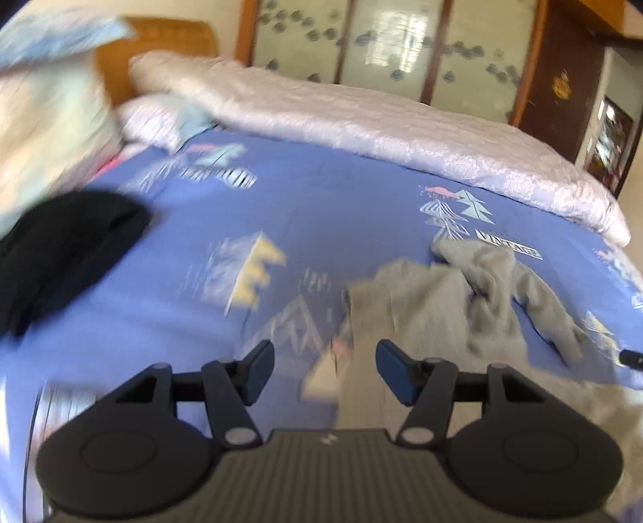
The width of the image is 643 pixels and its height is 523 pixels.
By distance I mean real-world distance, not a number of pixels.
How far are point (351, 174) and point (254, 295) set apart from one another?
40.5 centimetres

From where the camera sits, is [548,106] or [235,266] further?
[548,106]

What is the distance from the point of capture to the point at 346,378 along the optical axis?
256 millimetres

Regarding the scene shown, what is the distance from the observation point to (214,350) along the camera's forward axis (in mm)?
252

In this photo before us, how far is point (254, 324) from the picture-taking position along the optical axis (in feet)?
0.932

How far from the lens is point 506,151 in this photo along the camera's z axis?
82.7cm

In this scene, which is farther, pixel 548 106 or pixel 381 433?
pixel 548 106

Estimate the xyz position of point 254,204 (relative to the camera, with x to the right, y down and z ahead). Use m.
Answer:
(-0.118, -0.118, 0.457)

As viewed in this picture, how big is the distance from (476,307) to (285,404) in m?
0.218

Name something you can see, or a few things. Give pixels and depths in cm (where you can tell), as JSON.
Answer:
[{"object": "pants", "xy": [462, 298], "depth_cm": 30.3}, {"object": "black garment", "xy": [60, 258]}, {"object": "pale quilt", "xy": [362, 117]}]

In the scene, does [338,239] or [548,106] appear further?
[548,106]

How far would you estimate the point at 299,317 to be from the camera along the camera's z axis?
30.1 cm

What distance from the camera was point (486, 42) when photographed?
131.7 cm

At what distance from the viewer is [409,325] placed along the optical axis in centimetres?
27.6

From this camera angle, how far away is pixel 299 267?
14.13 inches

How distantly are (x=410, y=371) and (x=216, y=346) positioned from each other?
0.675ft

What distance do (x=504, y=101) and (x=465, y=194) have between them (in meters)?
1.612

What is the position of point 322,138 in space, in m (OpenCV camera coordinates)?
(-0.018, -0.359, 0.713)
